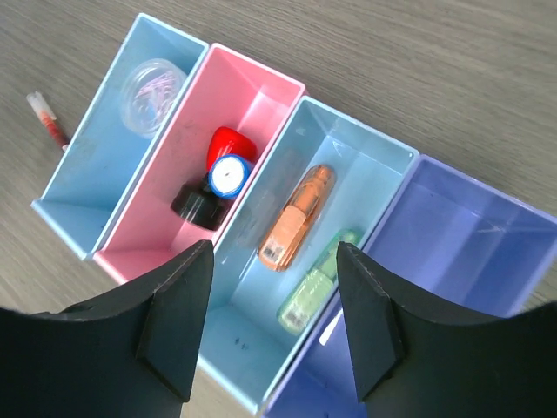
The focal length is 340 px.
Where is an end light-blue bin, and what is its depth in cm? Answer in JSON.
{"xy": [90, 187], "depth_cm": 28.4}
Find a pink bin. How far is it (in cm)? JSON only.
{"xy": [237, 93], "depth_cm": 25.9}
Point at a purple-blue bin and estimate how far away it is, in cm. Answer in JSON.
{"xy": [451, 234], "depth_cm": 22.6}
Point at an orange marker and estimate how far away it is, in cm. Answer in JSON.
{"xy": [36, 99], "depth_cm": 36.6}
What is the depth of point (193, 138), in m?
0.247
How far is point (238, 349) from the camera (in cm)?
22.5
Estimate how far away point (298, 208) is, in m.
0.247
